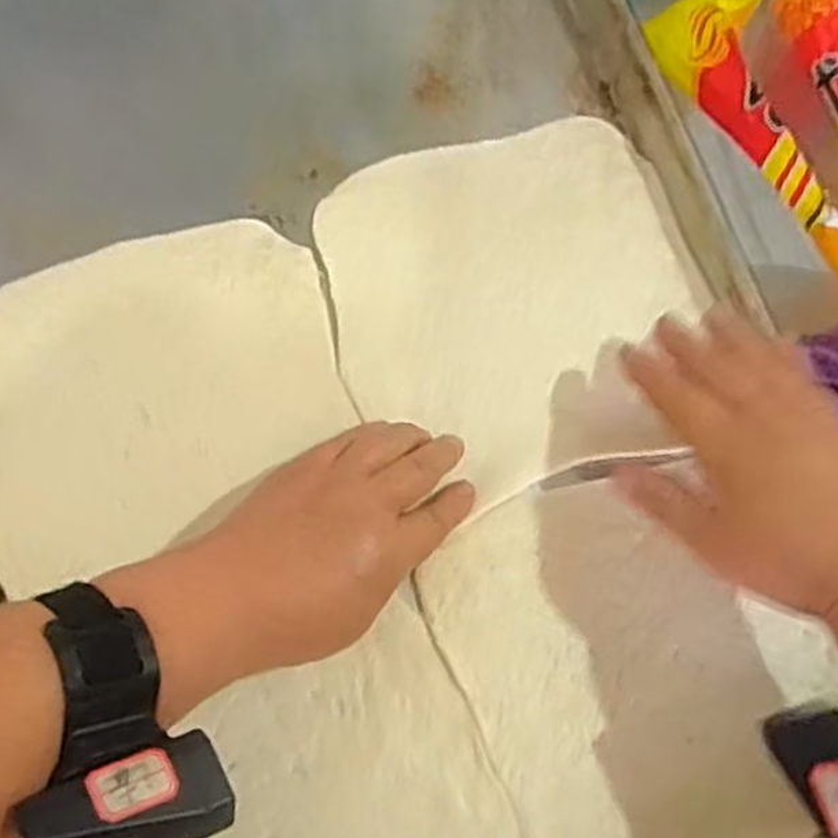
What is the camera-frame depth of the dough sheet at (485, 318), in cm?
45.7
